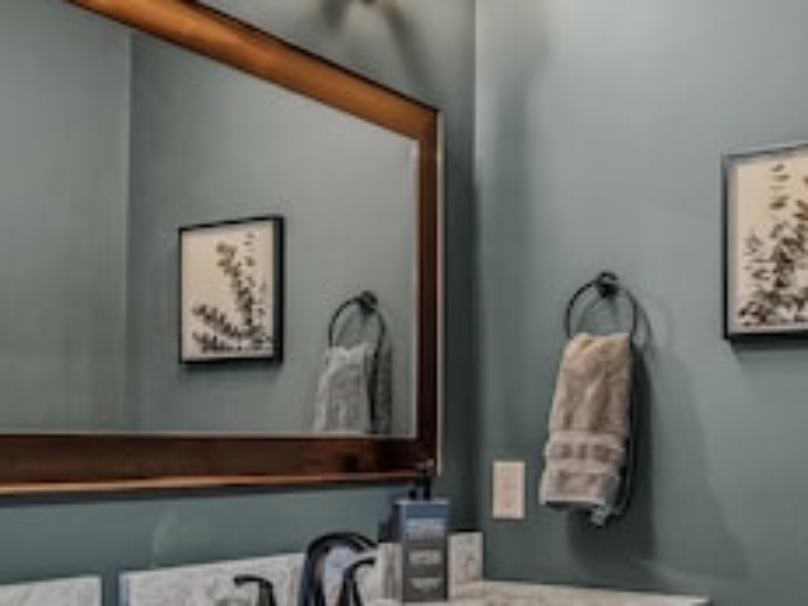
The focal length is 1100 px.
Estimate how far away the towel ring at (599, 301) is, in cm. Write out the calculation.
Edge pixels: (561, 320), (646, 319)
Real size: about 18.1 cm
Size in pixels = sqrt((646 - 561)^2 + (320 - 319)^2) = 85 px
Distance = focal length * real size / size in pixels = 1100 * 18.1 / 85 = 234.2 cm
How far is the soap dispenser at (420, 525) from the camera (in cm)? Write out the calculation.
Edge pixels: (419, 467), (424, 603)
Real size: about 26.4 cm
Size in pixels = sqrt((424 - 419)^2 + (603 - 467)^2) = 136 px
Distance = focal length * real size / size in pixels = 1100 * 26.4 / 136 = 213.5 cm
